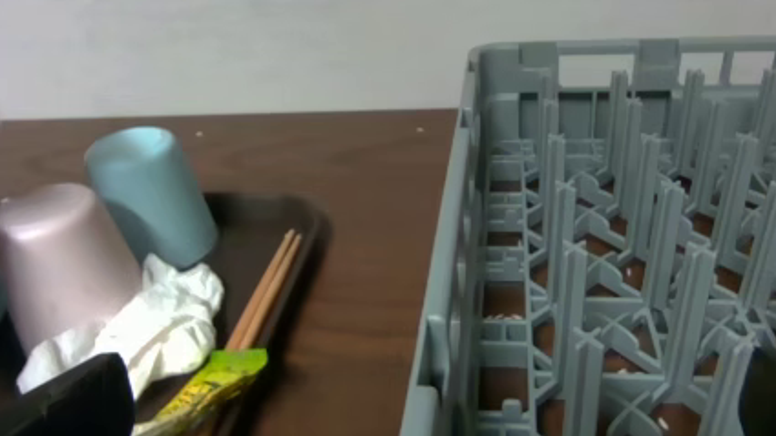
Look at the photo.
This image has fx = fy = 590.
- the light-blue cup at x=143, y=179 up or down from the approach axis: down
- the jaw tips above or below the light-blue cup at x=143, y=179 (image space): below
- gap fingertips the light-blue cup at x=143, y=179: 13.1 in
